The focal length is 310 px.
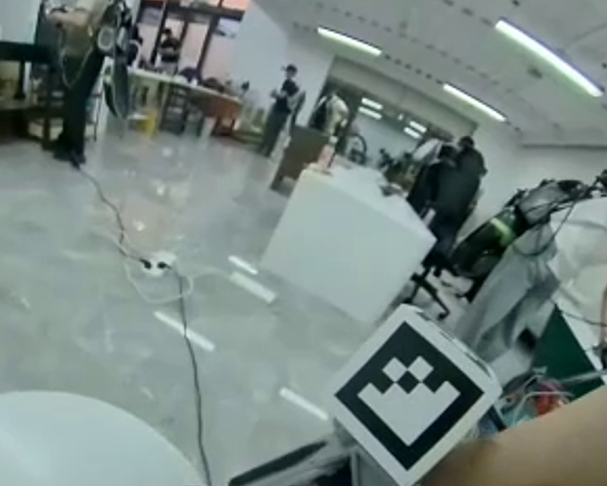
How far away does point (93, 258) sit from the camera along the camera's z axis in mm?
1170

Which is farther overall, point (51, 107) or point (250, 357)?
point (51, 107)

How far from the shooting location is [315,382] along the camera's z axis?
116.5cm

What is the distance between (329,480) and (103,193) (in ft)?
6.86

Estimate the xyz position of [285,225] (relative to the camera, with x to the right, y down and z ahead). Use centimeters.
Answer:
(-9.1, -9.4, 173.6)

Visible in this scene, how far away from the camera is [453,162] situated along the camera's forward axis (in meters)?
2.25

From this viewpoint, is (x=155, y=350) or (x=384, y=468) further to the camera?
(x=155, y=350)

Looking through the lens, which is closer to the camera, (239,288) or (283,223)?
(239,288)

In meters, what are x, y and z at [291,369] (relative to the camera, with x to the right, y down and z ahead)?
(-0.027, 0.474, 1.163)

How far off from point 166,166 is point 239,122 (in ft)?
7.96

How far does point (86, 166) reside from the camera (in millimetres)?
2080

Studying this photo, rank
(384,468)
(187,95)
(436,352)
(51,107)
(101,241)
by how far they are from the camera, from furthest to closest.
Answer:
1. (187,95)
2. (51,107)
3. (101,241)
4. (436,352)
5. (384,468)

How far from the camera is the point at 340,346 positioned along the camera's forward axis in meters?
1.47

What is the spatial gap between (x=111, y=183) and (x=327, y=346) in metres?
1.76

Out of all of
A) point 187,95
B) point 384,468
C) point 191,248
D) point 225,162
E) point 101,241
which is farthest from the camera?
point 187,95

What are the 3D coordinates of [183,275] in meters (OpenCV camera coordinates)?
(-0.532, 0.131, 1.366)

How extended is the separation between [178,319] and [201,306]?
143 millimetres

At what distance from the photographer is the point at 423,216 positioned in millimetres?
2424

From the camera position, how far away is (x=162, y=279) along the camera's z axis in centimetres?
126.5

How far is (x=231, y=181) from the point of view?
311.1 cm

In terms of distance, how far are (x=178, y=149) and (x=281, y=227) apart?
2.43 metres

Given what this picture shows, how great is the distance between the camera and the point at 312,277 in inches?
69.84

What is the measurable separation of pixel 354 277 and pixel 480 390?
1.61 metres
